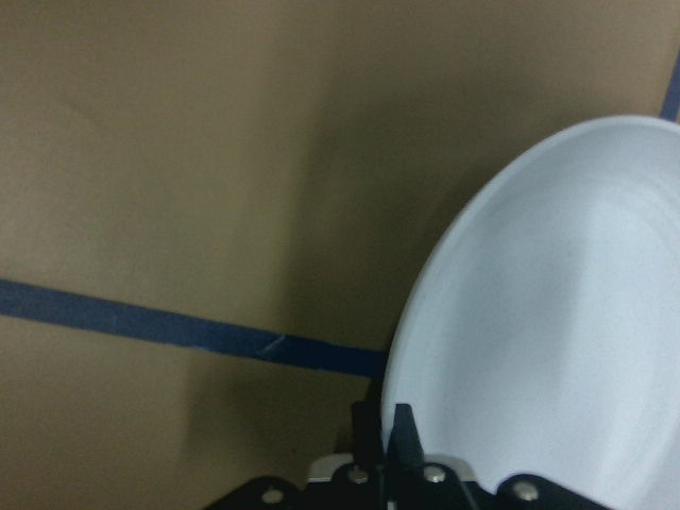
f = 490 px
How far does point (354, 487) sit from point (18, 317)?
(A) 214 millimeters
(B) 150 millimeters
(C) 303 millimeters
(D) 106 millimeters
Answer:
D
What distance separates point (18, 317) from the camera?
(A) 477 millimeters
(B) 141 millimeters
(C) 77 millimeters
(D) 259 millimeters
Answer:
B
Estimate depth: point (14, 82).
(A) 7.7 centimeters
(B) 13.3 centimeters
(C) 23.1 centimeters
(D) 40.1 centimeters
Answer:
B
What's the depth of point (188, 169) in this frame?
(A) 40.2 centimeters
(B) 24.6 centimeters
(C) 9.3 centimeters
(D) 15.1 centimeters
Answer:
D
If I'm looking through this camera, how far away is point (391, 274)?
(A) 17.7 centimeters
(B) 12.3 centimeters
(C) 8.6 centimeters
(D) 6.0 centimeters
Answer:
A
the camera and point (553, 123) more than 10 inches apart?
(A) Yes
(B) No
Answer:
B
